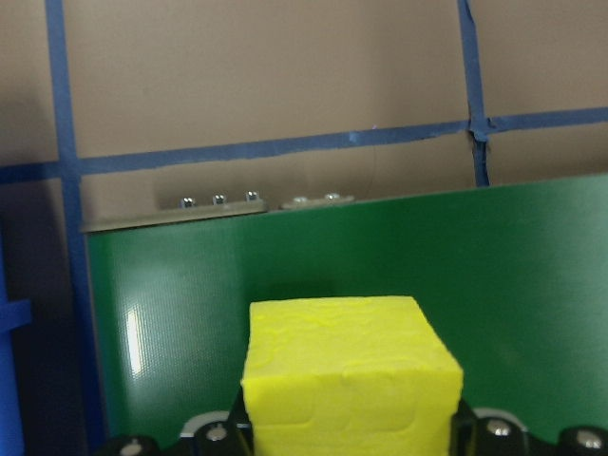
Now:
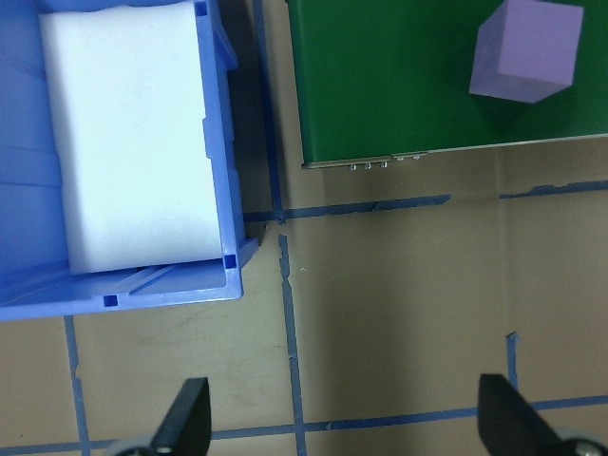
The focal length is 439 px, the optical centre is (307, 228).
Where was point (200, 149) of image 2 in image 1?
out of view
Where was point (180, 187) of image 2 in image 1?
out of view
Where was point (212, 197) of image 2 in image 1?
out of view
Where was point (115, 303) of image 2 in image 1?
out of view
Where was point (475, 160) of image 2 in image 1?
out of view
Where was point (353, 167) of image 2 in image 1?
out of view
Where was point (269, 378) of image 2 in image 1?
out of view
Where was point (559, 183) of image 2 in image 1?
out of view
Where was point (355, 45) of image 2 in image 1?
[223, 331]
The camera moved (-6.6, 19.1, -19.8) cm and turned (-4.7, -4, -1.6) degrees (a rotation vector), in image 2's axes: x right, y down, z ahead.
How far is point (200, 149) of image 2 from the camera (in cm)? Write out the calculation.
Match in image 1: out of view, so can't triangulate
Depth by eye ≈ 43.0 cm
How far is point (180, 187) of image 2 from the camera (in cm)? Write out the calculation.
Match in image 1: out of view, so can't triangulate
Depth by eye ≈ 43.3 cm
